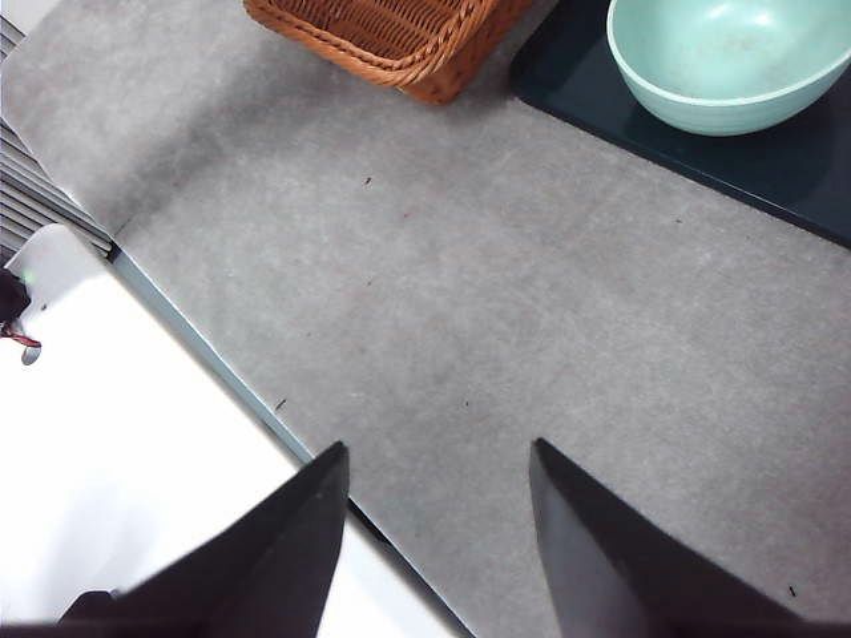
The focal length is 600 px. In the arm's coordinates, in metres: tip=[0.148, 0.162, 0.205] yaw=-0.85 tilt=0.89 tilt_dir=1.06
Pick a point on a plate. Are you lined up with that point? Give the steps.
Plate: at (798, 153)
Where the gripper would land if lowered vertically: (586, 544)
Gap right in the image ≈ 0.128 m
Gap up in the image ≈ 0.185 m
Image right, in the arm's axes = (cos(yaw), sin(yaw)) = (cos(-0.85), sin(-0.85)) = (0.660, -0.751)
Image up, in the arm's axes = (-sin(yaw), cos(yaw)) = (0.751, 0.660)
Move = gap right × image right + gap up × image up = 0.128 × (0.660, -0.751) + 0.185 × (0.751, 0.660) = (0.223, 0.026) m
Target = tip + move = (0.148, 0.162) + (0.223, 0.026) = (0.371, 0.188) m
Distance to move = √(0.223² + 0.026²) = 0.225 m
Lined up (within 0.02 m)? 0.225 ≥ 0.02, so no
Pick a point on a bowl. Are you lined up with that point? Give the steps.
Bowl: at (725, 60)
Where the gripper would land if lowered vertically: (586, 544)
Gap right in the image ≈ 0.105 m
Gap up in the image ≈ 0.251 m
Image right, in the arm's axes = (cos(yaw), sin(yaw)) = (cos(-0.85), sin(-0.85)) = (0.660, -0.751)
Image up, in the arm's axes = (-sin(yaw), cos(yaw)) = (0.751, 0.660)
Move = gap right × image right + gap up × image up = 0.105 × (0.660, -0.751) + 0.251 × (0.751, 0.660) = (0.258, 0.087) m
Target = tip + move = (0.148, 0.162) + (0.258, 0.087) = (0.406, 0.249) m
Distance to move = √(0.258² + 0.087²) = 0.272 m
Lined up (within 0.02 m)? 0.272 ≥ 0.02, so no
